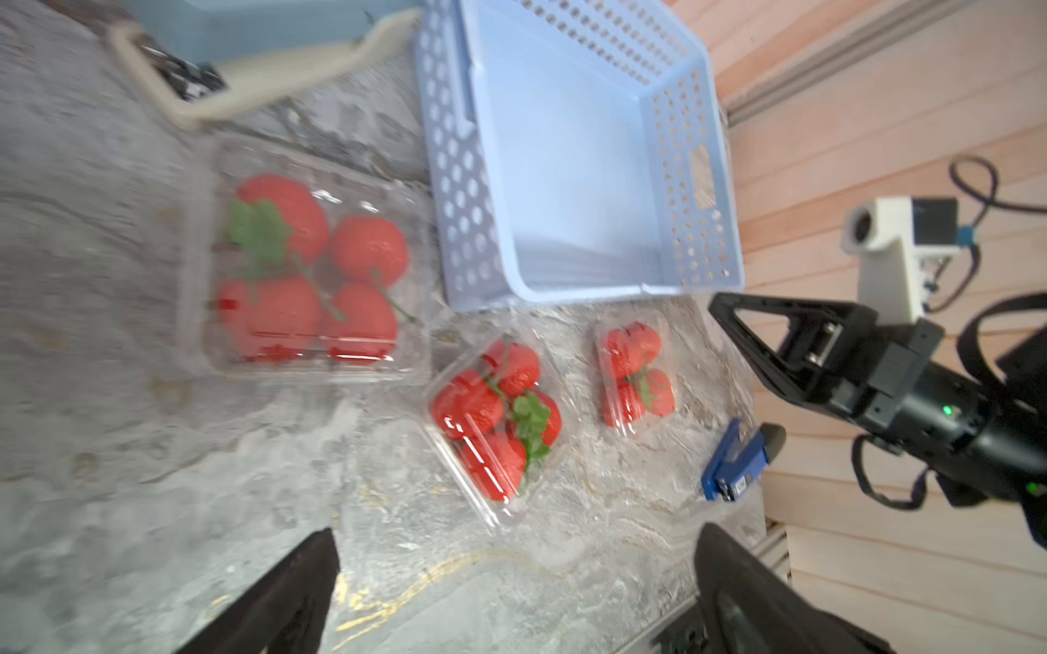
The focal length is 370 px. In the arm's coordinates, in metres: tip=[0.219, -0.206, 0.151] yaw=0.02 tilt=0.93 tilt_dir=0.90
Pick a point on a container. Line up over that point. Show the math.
Container: at (583, 192)
Spot straight below the gripper: (349, 474)
Gap right in the picture ≈ 0.198 m
Gap up in the picture ≈ 0.228 m
Picture right, in the arm's axes = (cos(yaw), sin(yaw)) = (cos(0.02), sin(0.02)) = (1.000, 0.020)
Picture up, in the arm's axes = (-sin(yaw), cos(yaw)) = (-0.020, 1.000)
Move = gap right * picture right + gap up * picture up = 0.198 * (1.000, 0.020) + 0.228 * (-0.020, 1.000) = (0.193, 0.232) m
New position = tip + move = (0.219, -0.206) + (0.193, 0.232) = (0.412, 0.026) m
Length of the move = sqrt(0.193^2 + 0.232^2) = 0.302 m
Lined up before moving (within 0.02 m)? 0.302 >= 0.02, so no
